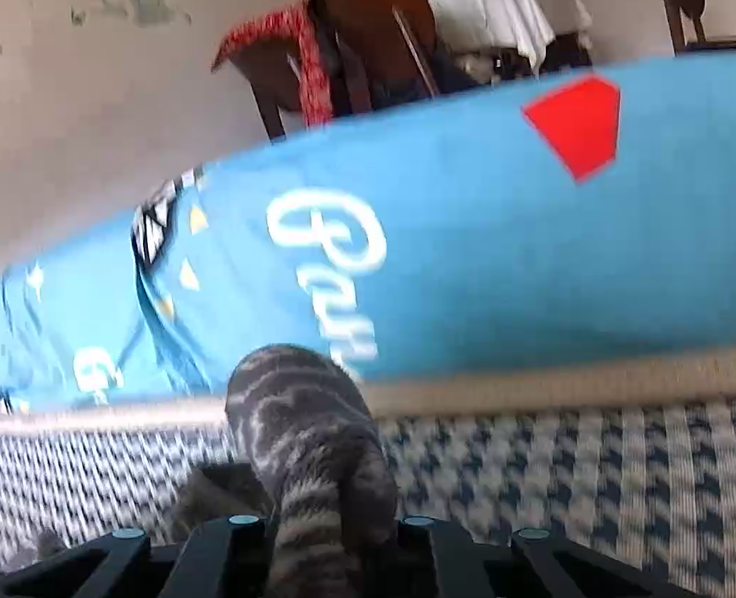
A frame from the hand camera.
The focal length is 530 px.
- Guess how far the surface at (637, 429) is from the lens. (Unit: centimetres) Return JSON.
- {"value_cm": 24.6}
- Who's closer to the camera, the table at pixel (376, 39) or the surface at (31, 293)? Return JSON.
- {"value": "surface at (31, 293)"}
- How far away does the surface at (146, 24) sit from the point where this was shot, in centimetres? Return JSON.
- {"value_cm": 155.4}
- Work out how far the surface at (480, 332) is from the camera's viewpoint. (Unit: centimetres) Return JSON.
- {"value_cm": 32.2}
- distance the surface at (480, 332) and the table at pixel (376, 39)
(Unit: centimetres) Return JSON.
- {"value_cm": 121.7}
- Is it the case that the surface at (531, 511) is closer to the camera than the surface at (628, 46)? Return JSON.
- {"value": true}
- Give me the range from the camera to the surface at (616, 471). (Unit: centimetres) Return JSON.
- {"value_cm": 22.8}
